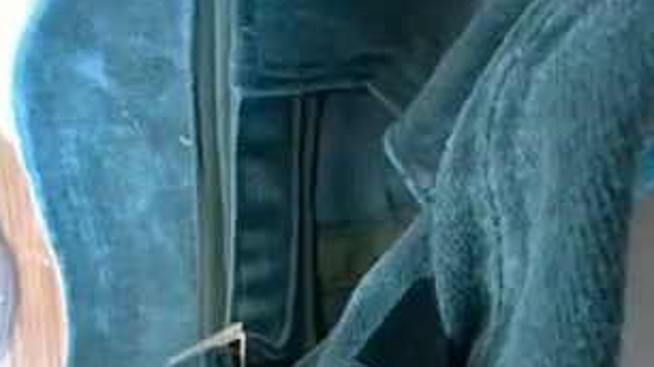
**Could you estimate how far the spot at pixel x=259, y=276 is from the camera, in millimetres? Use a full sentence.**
The estimated depth of the spot at pixel x=259, y=276 from the camera is 161 millimetres.

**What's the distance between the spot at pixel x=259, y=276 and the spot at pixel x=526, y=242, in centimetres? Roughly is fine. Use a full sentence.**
The spot at pixel x=259, y=276 and the spot at pixel x=526, y=242 sit about 9 centimetres from each other.

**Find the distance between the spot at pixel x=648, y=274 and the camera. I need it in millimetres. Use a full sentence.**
The spot at pixel x=648, y=274 has a depth from the camera of 126 millimetres.

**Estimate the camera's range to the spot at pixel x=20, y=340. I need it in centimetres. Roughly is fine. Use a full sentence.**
The spot at pixel x=20, y=340 has a depth from the camera of 24 centimetres.

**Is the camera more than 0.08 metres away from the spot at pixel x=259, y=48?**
Yes

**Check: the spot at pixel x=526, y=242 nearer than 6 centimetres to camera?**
No

